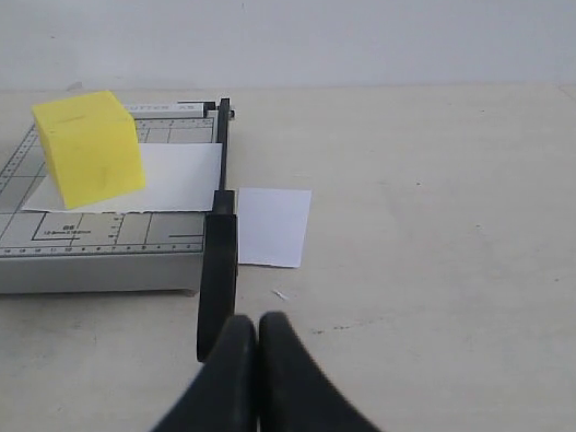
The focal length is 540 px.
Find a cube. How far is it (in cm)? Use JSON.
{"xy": [87, 135], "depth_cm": 38.1}
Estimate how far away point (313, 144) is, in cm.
56.1
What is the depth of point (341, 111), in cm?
63.2
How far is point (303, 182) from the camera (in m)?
0.501
